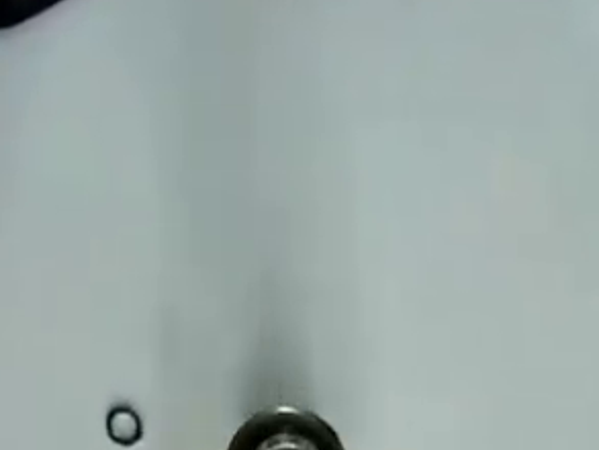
- Estimate the camera's range to point [248, 64]. (Unit: centimeters)
- roughly 23.3 centimeters
- Estimate how far from the lens point [348, 160] is. (Unit: centimeters)
- roughly 21.2 centimeters
- What's the distance from my viewpoint to point [524, 95]? (Unit: centimeters)
- roughly 23.6 centimeters
